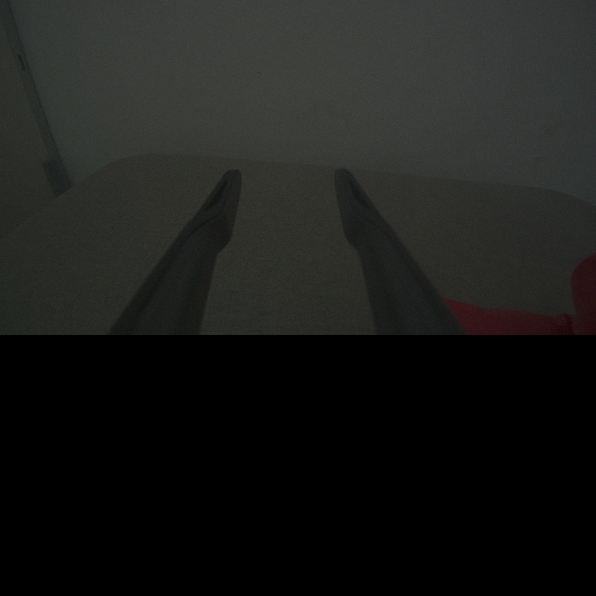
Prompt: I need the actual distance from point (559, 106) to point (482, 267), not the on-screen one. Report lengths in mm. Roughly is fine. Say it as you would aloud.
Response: six hundred forty-eight millimetres

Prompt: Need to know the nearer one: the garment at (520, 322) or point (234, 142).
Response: the garment at (520, 322)

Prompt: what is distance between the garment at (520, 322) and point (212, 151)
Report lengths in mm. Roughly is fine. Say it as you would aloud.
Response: six hundred ninety-four millimetres

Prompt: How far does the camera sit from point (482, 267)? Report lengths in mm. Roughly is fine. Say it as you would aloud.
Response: three hundred seven millimetres

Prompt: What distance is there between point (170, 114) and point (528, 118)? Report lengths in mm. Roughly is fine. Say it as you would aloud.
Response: nine hundred eighty-nine millimetres

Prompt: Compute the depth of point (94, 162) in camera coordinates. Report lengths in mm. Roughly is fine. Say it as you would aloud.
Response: seven hundred twenty-three millimetres

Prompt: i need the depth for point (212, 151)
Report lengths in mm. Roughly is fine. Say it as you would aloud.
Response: six hundred ninety-four millimetres

